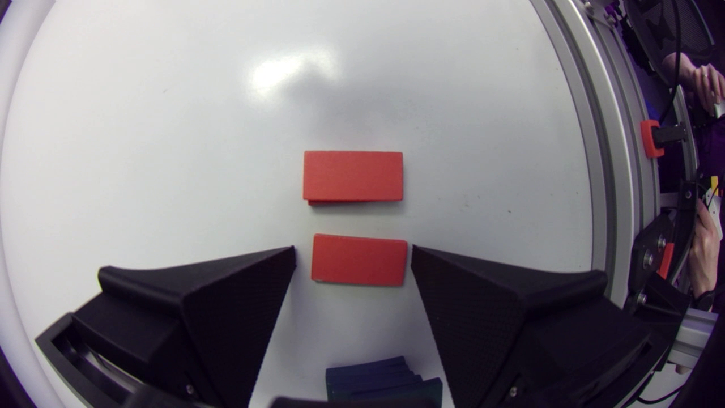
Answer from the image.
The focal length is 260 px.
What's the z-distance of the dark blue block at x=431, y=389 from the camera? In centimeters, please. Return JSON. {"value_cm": 8}
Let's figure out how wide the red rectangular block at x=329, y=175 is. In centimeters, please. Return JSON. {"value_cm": 2}
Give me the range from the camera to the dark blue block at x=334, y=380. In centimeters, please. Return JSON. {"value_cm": 10}
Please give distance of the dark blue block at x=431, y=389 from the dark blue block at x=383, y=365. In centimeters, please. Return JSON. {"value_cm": 3}
